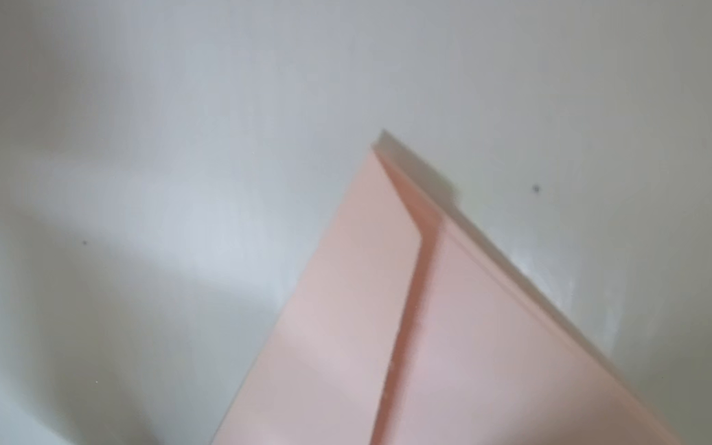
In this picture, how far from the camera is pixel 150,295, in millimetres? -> 113 millimetres, roughly.
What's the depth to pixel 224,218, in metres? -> It's roughly 0.093 metres from the lens.
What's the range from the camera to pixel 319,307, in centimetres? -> 8.6 centimetres.
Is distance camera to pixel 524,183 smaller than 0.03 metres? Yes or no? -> No.
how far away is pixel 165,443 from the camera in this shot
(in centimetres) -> It's roughly 13.8 centimetres from the lens.
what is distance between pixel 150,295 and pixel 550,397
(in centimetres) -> Close to 9.0 centimetres.
